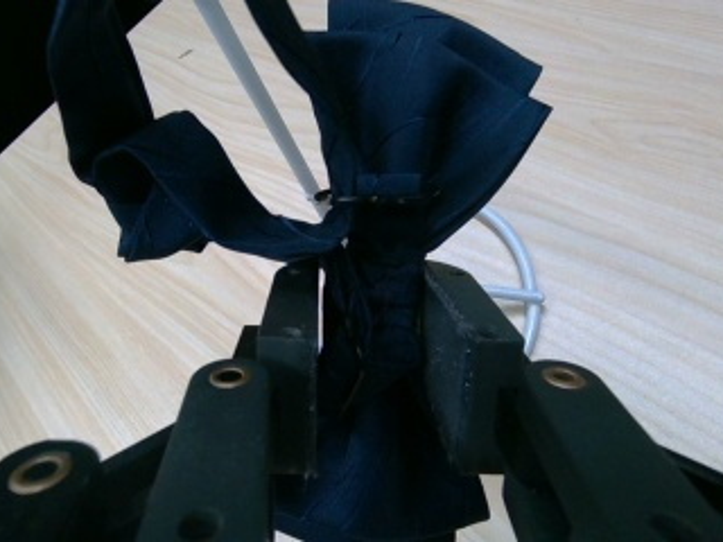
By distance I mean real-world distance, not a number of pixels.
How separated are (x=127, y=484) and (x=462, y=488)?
0.194ft

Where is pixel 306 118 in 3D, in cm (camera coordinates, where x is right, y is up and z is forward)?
(-4.0, 10.7, 34.4)

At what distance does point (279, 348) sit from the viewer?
7.4cm

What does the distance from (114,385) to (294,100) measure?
0.229 m

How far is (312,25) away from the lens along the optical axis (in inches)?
15.45

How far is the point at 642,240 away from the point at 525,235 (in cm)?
5.0

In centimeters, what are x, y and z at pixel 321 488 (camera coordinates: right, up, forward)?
(-0.7, -3.9, 8.8)

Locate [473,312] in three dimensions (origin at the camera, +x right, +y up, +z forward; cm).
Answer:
(1.8, -0.7, 8.2)

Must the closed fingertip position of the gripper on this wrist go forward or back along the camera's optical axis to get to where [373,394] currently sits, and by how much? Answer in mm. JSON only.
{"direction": "back", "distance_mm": 21}

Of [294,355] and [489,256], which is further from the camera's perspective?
[489,256]

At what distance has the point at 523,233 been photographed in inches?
9.90

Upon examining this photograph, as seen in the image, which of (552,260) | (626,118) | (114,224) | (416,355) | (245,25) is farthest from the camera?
(245,25)

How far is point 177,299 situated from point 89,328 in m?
0.068

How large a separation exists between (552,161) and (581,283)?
0.239 feet

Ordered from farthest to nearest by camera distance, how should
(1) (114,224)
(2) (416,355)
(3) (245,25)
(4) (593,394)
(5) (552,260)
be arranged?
(3) (245,25) → (1) (114,224) → (5) (552,260) → (2) (416,355) → (4) (593,394)

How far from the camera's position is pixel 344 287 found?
0.095 metres

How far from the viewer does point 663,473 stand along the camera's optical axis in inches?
2.19

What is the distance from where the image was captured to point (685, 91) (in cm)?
26.5

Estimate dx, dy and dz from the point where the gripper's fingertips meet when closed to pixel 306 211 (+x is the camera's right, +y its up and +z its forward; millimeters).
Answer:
(-35, 43, 184)

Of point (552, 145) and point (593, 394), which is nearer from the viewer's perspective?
point (593, 394)

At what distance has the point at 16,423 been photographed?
0.288 meters

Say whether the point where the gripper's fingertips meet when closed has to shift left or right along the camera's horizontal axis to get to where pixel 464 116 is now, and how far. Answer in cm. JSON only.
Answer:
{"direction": "right", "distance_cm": 1.8}

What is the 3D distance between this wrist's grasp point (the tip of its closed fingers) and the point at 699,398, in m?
0.159

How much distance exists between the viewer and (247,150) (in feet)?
1.123

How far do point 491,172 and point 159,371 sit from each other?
0.791ft

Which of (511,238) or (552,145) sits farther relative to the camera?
(552,145)

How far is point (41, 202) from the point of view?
39.3 centimetres
